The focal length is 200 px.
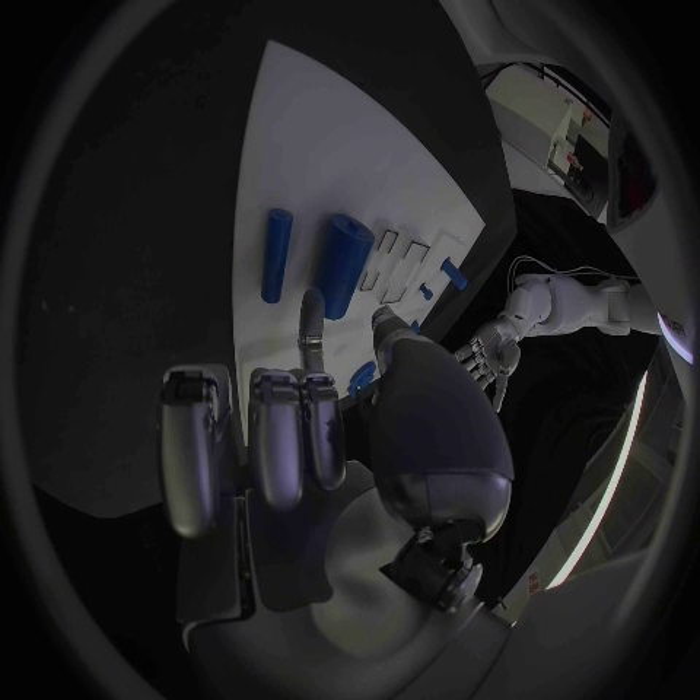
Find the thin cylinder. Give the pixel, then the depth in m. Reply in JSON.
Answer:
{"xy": [276, 253], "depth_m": 0.094}

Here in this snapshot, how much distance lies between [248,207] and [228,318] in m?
0.064

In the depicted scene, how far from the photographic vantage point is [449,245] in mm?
241

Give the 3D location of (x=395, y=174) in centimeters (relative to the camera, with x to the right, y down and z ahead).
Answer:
(3.6, -10.0, 11.5)

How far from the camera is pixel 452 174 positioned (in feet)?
0.477

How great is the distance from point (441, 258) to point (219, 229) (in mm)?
269

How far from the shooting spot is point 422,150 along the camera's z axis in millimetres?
112

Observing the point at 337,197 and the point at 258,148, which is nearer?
the point at 258,148

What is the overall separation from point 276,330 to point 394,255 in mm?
121

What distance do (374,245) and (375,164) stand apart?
56 millimetres

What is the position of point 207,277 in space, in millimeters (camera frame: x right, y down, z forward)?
(-79, -33, 93)

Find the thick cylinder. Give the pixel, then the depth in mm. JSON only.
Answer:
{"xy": [343, 261], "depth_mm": 107}

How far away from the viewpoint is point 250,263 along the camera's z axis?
10.2 cm

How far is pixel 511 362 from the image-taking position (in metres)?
0.289

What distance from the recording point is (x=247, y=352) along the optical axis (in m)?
0.149

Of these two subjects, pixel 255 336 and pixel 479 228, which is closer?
pixel 255 336

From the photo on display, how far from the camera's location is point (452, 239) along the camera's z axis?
0.236 m

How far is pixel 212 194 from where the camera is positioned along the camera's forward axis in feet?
0.222

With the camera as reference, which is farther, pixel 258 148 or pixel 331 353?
pixel 331 353
